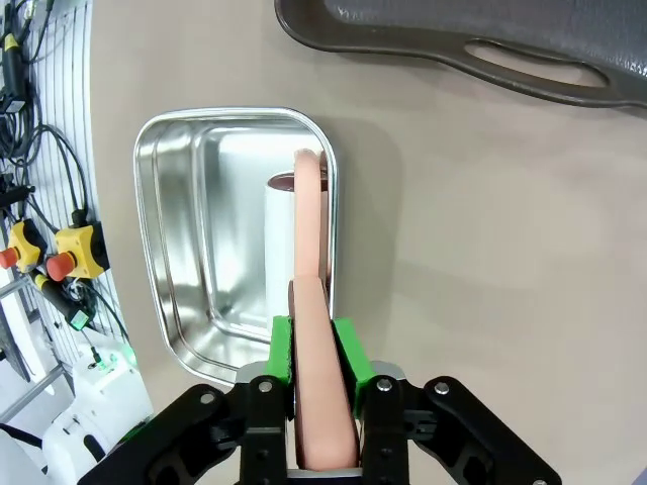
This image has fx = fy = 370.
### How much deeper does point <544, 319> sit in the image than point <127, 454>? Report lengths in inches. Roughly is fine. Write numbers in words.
Six inches.

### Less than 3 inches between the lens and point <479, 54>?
No.

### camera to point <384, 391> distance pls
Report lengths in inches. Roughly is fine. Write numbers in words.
Four inches.

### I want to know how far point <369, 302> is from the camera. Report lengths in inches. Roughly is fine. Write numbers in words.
Ten inches.

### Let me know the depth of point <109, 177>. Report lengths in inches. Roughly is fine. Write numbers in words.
Eleven inches.

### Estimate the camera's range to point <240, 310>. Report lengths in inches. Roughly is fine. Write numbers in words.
Eleven inches.

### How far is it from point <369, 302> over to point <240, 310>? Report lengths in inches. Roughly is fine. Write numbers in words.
Four inches.

